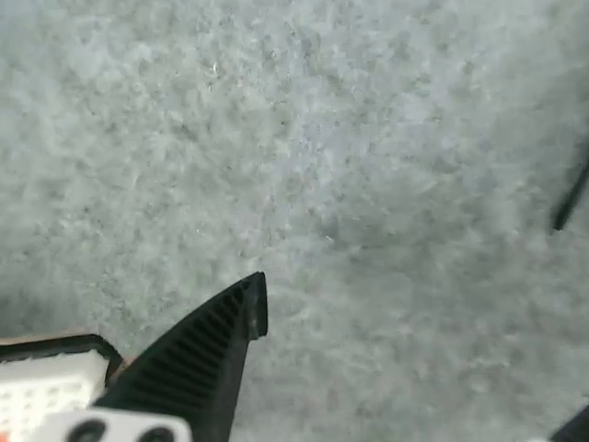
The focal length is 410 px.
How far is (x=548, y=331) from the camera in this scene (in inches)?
7.11

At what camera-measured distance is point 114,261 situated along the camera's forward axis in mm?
172

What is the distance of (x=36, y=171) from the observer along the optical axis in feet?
0.514

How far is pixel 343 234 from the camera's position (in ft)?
0.537

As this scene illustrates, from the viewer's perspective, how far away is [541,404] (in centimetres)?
20.0

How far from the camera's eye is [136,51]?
0.137 metres

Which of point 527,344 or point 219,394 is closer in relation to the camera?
point 219,394

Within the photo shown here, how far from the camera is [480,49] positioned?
0.436 ft

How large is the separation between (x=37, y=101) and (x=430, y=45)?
135mm

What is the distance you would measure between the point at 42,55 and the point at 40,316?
0.370ft

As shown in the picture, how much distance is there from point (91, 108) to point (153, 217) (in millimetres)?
45

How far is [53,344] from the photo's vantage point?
0.616ft

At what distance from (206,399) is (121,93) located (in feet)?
0.354

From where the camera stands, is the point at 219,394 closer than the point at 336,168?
Yes

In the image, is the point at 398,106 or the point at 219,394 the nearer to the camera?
the point at 219,394

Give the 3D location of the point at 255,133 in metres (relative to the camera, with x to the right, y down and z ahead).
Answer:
(-0.017, -0.031, 0.147)

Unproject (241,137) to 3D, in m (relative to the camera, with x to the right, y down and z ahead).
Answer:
(-0.022, -0.030, 0.148)

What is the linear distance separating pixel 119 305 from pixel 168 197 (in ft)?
0.192

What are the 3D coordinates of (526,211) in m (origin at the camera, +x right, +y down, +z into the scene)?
(0.084, -0.004, 0.157)

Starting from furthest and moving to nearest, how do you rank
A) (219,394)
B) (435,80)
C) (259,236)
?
(259,236), (435,80), (219,394)

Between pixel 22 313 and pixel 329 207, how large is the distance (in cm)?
14.6

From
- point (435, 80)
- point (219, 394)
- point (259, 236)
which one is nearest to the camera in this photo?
point (219, 394)

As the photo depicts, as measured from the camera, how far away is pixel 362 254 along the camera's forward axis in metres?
0.167
